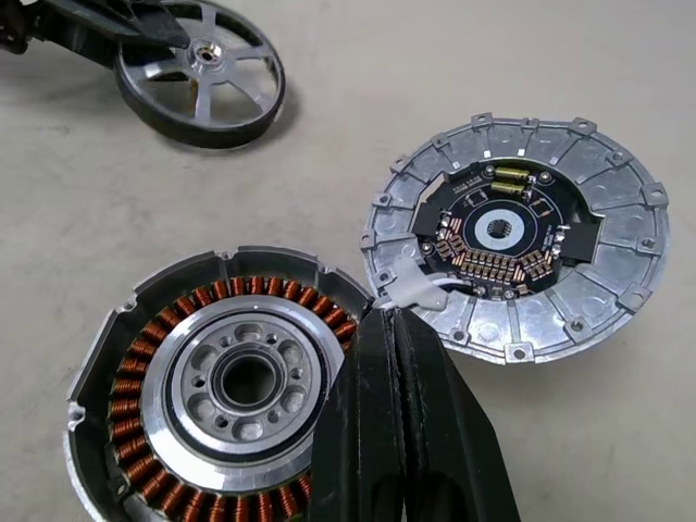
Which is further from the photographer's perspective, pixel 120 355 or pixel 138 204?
pixel 138 204

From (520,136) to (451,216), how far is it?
0.029 m

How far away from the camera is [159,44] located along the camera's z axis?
0.153m

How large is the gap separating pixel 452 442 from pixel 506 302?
4.5 cm

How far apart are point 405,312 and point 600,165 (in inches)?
2.45

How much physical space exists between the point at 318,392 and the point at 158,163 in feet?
0.351

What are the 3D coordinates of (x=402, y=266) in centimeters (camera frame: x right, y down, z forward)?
(1.5, 0.1, 10.7)

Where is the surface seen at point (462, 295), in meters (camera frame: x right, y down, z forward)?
(0.028, 0.008, 0.100)

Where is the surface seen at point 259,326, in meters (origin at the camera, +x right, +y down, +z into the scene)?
(-0.021, 0.017, 0.109)

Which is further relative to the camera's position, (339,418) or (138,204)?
(138,204)

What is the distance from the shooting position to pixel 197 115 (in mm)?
156

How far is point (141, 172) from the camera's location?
0.152 meters

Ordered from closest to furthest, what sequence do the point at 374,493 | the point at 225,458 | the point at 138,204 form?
the point at 374,493 < the point at 225,458 < the point at 138,204

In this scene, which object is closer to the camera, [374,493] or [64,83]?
[374,493]

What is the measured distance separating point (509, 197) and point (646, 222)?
1.20 inches

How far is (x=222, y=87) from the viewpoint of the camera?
179mm

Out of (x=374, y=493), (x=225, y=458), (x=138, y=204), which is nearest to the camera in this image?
(x=374, y=493)

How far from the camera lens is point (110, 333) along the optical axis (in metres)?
0.101

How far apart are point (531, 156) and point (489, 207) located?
0.017m

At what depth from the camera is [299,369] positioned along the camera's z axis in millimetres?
102

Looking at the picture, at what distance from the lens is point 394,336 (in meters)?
0.084

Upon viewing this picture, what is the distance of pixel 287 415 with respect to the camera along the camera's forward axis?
95 mm

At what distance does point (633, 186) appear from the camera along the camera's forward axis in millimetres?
100
